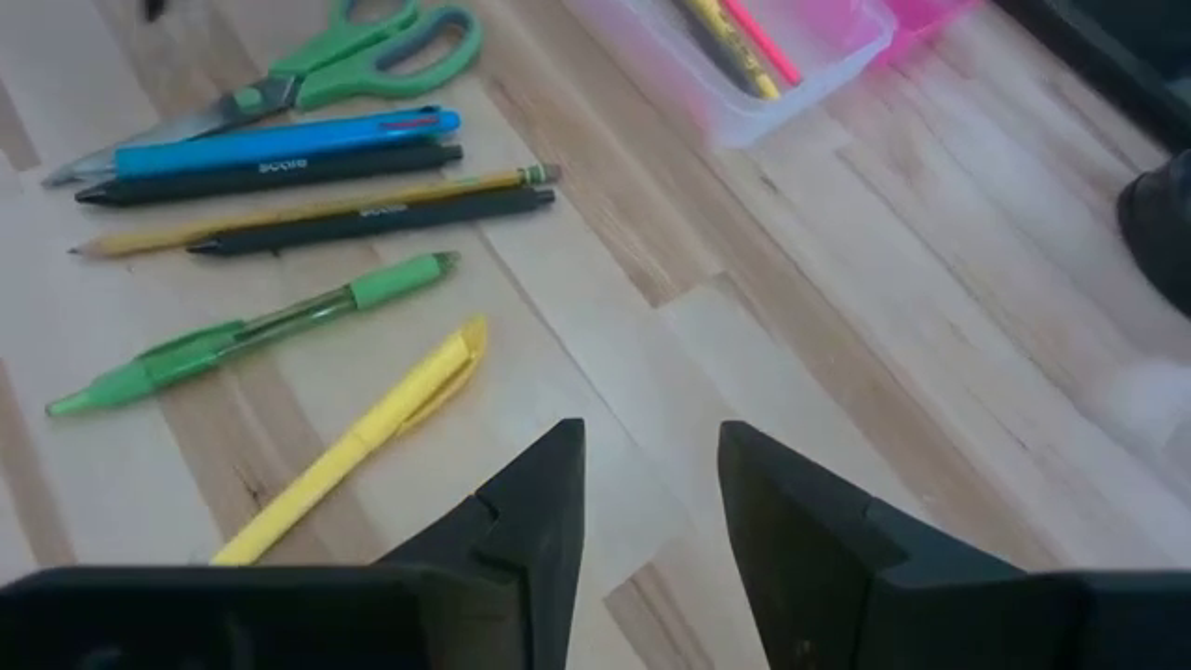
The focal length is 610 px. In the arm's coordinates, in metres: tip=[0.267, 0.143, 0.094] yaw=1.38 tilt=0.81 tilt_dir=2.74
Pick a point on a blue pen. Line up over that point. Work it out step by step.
Blue pen: pixel (280, 144)
Where the gripper would land: (552, 527)
Offset right in the image ≈ -0.120 m
Offset up in the image ≈ 0.146 m
Image right, in the arm's axes = (cos(yaw), sin(yaw)) = (cos(1.38), sin(1.38)) = (0.190, 0.982)
Image up, in the arm's axes = (-sin(yaw), cos(yaw)) = (-0.982, 0.190)
Move = offset right × image right + offset up × image up = -0.120 × (0.190, 0.982) + 0.146 × (-0.982, 0.190) = (-0.166, -0.090) m
New position = tip + move = (0.267, 0.143) + (-0.166, -0.090) = (0.101, 0.053) m
Length of the move = √((-0.166)² + (-0.090)²) = 0.189 m
Lined up before moving (within 0.02 m)? 0.189 ≥ 0.02, so no
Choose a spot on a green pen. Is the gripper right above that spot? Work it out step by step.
Green pen: pixel (261, 334)
Where the gripper would land: (552, 527)
Offset right in the image ≈ -0.109 m
Offset up in the image ≈ 0.062 m
Image right, in the arm's axes = (cos(yaw), sin(yaw)) = (cos(1.38), sin(1.38)) = (0.190, 0.982)
Image up, in the arm's axes = (-sin(yaw), cos(yaw)) = (-0.982, 0.190)
Move = offset right × image right + offset up × image up = -0.109 × (0.190, 0.982) + 0.062 × (-0.982, 0.190) = (-0.082, -0.095) m
New position = tip + move = (0.267, 0.143) + (-0.082, -0.095) = (0.185, 0.048) m
Length of the move = √((-0.082)² + (-0.095)²) = 0.125 m
Lined up (within 0.02 m)? 0.125 ≥ 0.02, so no
